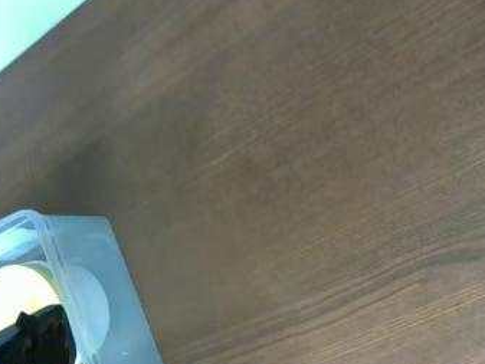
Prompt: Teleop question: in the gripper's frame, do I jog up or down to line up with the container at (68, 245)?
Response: down

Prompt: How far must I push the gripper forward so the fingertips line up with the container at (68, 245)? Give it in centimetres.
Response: 28.0 centimeters

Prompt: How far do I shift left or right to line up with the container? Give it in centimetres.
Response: 21.0 centimeters to the left

